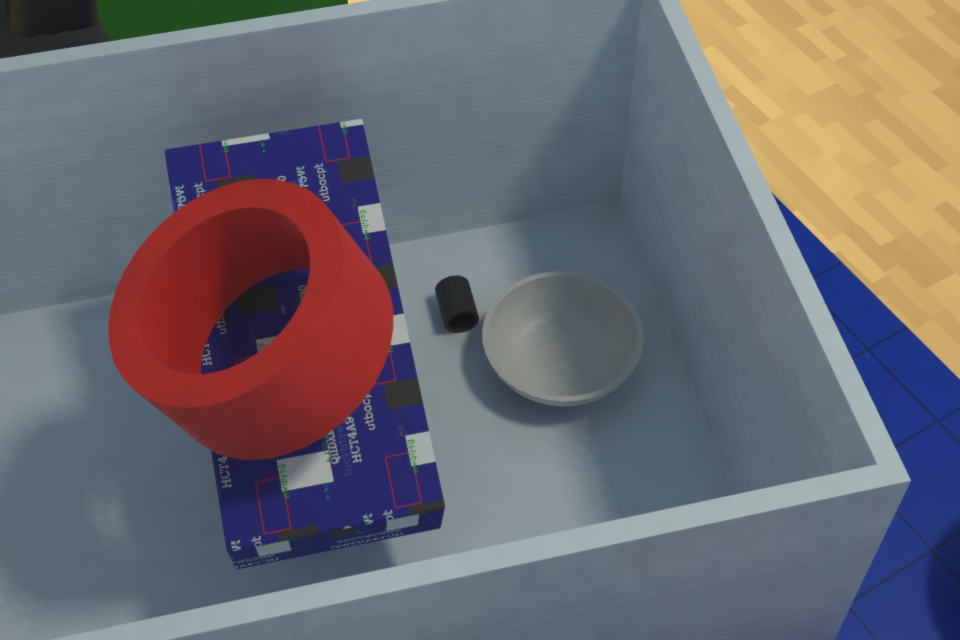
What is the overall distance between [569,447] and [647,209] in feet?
0.451

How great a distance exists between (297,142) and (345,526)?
183mm

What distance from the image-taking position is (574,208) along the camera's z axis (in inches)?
30.67

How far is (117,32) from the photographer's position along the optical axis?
1.210 metres

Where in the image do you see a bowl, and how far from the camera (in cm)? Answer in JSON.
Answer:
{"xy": [562, 338], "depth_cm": 72.1}

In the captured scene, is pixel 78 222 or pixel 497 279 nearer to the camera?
pixel 78 222

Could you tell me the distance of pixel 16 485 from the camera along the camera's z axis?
2.216ft

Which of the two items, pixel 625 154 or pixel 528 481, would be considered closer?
pixel 528 481

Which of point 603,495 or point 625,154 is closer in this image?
point 603,495

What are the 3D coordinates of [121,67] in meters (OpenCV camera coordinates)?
(-0.165, -0.116, 0.626)

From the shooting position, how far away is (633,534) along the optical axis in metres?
0.469

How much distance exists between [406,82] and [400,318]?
0.136 meters

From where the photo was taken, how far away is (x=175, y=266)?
0.560m

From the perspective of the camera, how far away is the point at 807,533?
0.496 m

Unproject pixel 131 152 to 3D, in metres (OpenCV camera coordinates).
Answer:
(-0.172, -0.082, 0.668)

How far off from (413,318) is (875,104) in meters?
1.331

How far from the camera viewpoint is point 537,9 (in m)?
0.655

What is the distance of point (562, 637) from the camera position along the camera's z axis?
52.1 centimetres
